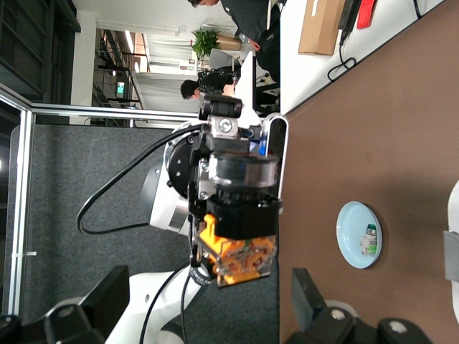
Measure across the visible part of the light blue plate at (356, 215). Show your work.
Physical size ≈ 18.0 cm
Edges: (359, 202), (359, 268)
Size in the image = 268 - 202 = 66 px
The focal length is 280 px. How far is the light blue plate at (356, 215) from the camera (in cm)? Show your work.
Distance from the camera = focal length × physical size / size in the image = 280 × 18.0 / 66 = 76.4 cm
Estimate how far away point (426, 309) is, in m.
0.566
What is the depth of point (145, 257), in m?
1.301
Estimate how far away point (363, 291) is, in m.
0.756
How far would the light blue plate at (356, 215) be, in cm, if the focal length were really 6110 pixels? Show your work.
Distance from the camera = focal length × physical size / size in the image = 6110 × 18.0 / 66 = 1666.4 cm
